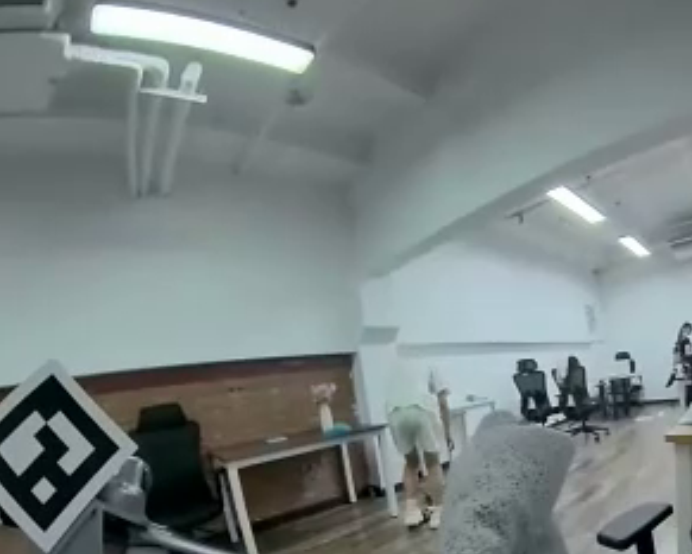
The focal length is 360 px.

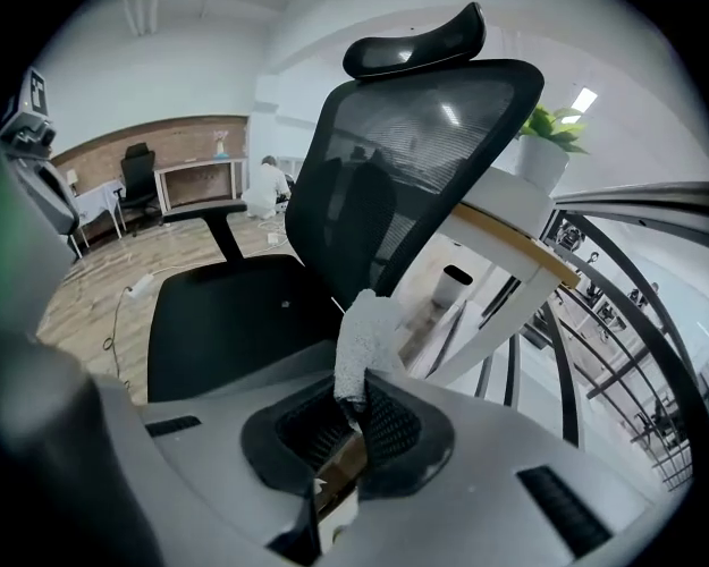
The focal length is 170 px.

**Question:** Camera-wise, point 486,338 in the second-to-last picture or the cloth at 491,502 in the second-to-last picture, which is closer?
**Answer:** the cloth at 491,502 in the second-to-last picture

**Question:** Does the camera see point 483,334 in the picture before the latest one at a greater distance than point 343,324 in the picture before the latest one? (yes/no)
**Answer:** yes

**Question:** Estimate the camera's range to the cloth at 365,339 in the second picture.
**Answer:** approximately 0.11 meters

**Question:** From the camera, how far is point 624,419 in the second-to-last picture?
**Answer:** approximately 4.10 meters

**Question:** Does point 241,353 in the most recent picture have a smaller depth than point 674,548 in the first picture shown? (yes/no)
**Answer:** yes

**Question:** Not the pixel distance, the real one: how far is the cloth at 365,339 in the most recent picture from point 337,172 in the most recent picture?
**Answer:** approximately 0.35 meters

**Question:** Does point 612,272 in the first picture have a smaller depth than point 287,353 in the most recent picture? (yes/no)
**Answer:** no

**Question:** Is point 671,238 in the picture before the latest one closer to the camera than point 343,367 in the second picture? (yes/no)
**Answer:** no

